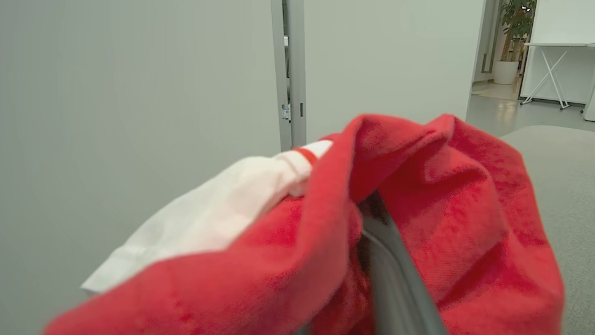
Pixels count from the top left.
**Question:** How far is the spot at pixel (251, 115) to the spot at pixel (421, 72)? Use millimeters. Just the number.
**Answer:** 637

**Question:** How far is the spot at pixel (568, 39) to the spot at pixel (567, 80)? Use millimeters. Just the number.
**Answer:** 386

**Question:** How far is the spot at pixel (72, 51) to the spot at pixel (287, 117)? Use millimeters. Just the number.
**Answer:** 408

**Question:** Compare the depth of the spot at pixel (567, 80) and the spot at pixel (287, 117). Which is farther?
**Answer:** spot at pixel (567, 80)

